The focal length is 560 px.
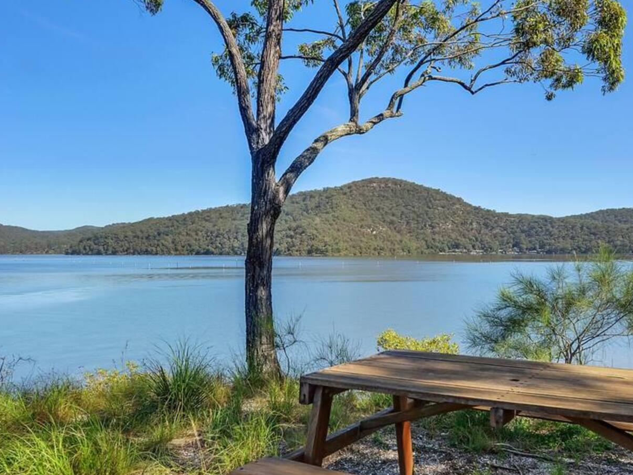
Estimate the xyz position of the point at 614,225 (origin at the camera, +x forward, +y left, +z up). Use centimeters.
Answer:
(3467, -1913, 76)

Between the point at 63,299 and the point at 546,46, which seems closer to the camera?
the point at 546,46

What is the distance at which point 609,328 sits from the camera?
6.14 metres

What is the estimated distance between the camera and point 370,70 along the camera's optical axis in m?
5.55

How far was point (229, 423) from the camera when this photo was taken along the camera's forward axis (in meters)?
3.37

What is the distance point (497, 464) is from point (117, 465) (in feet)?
5.97

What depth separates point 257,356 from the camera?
4699 millimetres

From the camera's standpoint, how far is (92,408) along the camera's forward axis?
4.05 m

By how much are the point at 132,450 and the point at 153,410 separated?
822 millimetres

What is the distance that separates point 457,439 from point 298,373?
2.15 metres

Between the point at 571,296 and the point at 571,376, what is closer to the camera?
the point at 571,376

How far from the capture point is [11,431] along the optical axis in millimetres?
3346

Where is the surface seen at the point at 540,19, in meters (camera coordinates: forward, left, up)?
(5.74, -2.35, 2.29)

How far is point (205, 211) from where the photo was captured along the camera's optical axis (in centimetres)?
7858

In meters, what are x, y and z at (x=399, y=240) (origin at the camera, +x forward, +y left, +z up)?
(72.75, -10.89, -0.45)

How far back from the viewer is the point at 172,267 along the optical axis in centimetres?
7854

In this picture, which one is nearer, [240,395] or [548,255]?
[240,395]

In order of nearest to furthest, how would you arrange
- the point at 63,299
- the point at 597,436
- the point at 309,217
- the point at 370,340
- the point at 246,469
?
the point at 246,469 < the point at 597,436 < the point at 370,340 < the point at 63,299 < the point at 309,217

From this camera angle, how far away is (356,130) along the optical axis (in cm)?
535

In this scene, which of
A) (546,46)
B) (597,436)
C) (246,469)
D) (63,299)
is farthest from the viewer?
(63,299)

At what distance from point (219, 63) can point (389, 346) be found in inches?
162

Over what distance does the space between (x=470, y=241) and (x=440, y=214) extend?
7.99 metres

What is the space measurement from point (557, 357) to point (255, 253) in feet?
12.4
